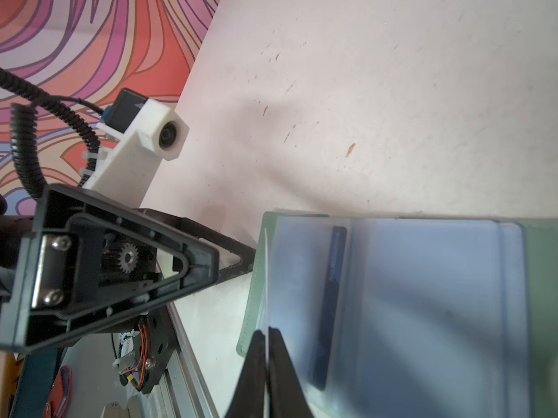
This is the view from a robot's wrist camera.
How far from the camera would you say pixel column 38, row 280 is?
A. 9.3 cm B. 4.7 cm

A. 9.3 cm

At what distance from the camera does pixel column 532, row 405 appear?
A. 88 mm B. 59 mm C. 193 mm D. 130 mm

A. 88 mm

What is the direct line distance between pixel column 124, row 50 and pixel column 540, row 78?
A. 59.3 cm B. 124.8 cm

A. 59.3 cm

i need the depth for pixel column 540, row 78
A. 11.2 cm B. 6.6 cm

A. 11.2 cm

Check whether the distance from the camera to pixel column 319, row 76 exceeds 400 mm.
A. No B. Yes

A. No

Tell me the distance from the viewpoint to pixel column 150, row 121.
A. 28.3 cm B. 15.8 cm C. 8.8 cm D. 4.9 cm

B. 15.8 cm

